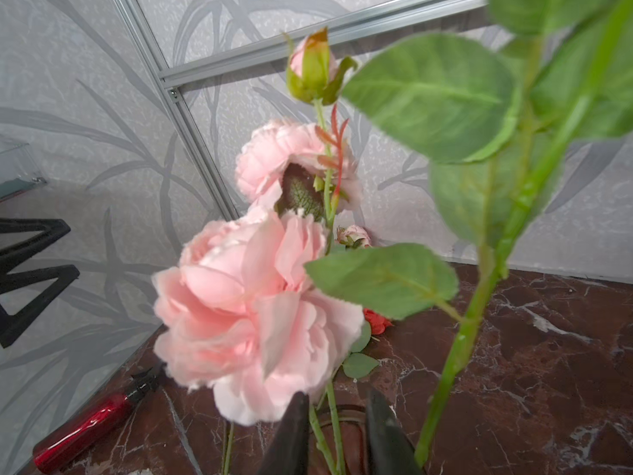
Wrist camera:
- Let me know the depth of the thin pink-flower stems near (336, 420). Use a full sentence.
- The camera sees the thin pink-flower stems near (336, 420) at a depth of 17.9 centimeters.
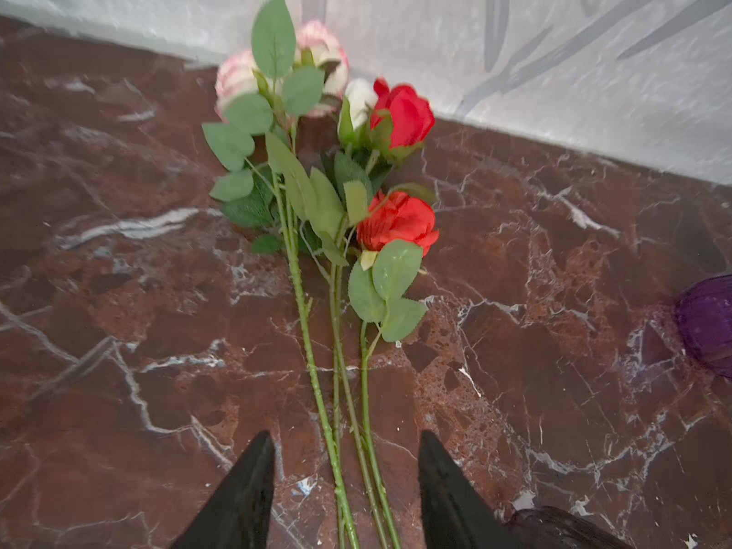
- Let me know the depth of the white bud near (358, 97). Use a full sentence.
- The camera sees the white bud near (358, 97) at a depth of 29.1 centimeters.
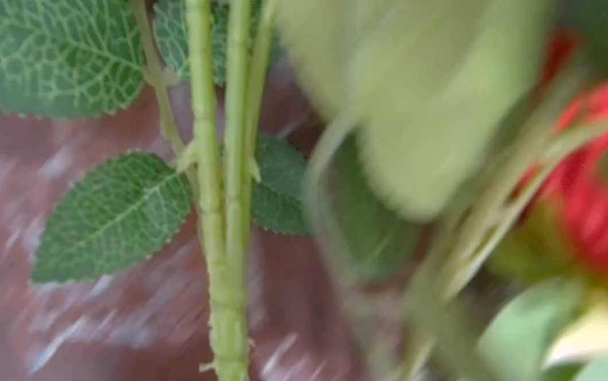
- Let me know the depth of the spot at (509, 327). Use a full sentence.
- The camera sees the spot at (509, 327) at a depth of 8.4 centimeters.
